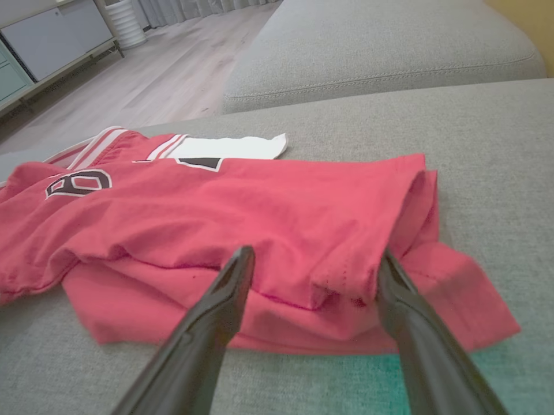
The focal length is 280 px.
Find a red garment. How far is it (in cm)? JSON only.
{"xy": [123, 228], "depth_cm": 16.4}
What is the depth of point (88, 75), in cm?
223.6
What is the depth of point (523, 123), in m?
0.219
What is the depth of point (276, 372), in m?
0.126
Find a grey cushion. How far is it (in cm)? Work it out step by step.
Pixel: (344, 48)
Edge pixels: (239, 58), (516, 27)
Span in the image = √((516 − 239)² + (58 − 27)²) = 279 px
Actual span ≈ 49.1 cm
Distance from the camera = focal length × actual span ÷ span in the image = 280 × 49.1 ÷ 279 = 49.3 cm
